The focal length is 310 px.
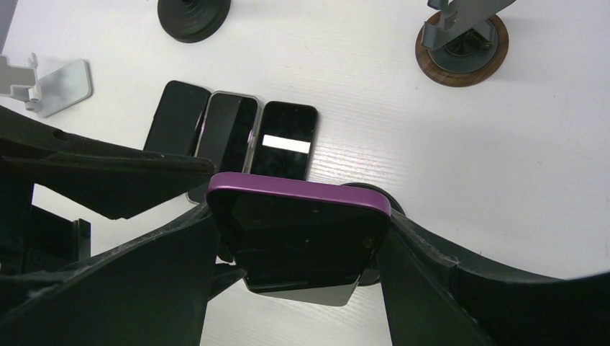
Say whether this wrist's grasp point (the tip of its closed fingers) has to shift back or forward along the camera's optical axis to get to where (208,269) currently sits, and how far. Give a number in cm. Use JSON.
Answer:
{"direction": "back", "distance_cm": 2.6}

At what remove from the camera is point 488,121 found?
328mm

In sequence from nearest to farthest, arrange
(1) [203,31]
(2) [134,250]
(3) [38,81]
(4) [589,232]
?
(2) [134,250], (4) [589,232], (1) [203,31], (3) [38,81]

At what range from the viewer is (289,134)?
0.377 meters

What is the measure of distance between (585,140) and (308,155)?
27.9 centimetres

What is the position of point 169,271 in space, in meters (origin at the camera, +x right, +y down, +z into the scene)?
(-0.038, 0.028, 0.088)

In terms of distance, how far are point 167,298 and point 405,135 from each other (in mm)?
313

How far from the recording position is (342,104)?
1.220ft

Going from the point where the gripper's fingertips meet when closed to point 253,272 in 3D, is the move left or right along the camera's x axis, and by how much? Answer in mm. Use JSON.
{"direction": "left", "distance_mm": 24}

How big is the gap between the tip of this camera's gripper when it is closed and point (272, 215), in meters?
0.032

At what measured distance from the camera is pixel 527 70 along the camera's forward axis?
32.3 cm

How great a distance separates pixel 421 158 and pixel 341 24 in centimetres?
19.2

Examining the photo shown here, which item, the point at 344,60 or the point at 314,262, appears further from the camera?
the point at 344,60

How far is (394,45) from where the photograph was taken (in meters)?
0.363

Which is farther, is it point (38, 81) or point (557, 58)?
point (38, 81)

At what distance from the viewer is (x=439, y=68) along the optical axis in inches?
13.31

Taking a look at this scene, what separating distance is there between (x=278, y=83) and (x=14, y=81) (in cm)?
38.2

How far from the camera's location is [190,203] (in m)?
0.411

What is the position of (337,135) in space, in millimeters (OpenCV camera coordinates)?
(41, -42, 369)

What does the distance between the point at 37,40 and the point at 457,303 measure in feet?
2.344

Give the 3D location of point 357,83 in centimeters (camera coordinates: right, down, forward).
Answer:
(6.5, -10.4, 37.0)

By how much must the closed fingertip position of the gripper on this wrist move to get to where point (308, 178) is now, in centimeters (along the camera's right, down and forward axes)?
(0.9, -1.0, 22.3)

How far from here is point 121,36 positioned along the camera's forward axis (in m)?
0.475

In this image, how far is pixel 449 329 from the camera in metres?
0.074

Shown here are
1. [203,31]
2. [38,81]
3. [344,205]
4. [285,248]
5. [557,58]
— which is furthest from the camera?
[38,81]

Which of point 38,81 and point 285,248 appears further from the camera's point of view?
point 38,81

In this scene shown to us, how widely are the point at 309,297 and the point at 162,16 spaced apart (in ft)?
1.448
